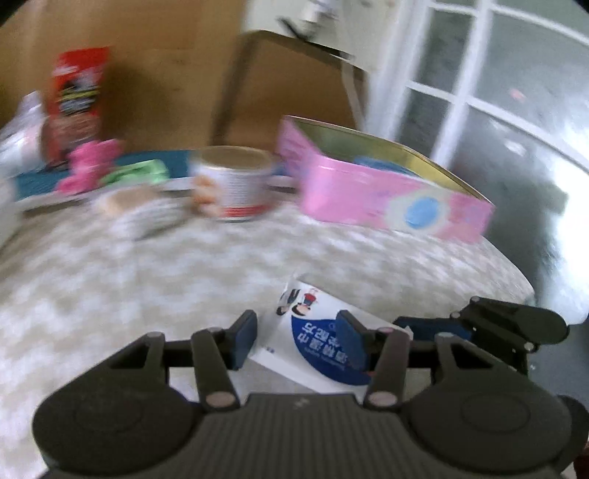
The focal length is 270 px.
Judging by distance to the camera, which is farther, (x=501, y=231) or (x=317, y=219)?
(x=501, y=231)

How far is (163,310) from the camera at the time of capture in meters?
0.148

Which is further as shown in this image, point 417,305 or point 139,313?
point 417,305

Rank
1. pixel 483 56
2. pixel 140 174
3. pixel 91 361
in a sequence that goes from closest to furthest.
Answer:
1. pixel 91 361
2. pixel 140 174
3. pixel 483 56

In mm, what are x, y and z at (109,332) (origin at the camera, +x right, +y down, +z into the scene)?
(-111, 48, 122)

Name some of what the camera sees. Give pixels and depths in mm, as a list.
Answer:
- round can (232, 184): 226 mm
- open pink tin box (387, 184): 279 mm

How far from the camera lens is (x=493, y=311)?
150mm

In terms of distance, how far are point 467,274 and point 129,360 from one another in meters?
0.328

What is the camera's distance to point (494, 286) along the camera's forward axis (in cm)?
27.9

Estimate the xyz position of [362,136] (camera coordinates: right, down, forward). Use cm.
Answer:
(13.1, -24.4, 54.4)

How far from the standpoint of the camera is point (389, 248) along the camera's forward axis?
0.903 ft

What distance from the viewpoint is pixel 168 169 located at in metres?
0.347

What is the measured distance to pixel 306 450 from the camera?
1.67 inches

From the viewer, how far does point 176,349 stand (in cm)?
8.8

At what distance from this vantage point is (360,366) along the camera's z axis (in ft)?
0.323

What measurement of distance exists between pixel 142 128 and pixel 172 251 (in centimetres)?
37.5

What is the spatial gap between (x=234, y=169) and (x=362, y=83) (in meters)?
0.557

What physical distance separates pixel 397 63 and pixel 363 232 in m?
0.612
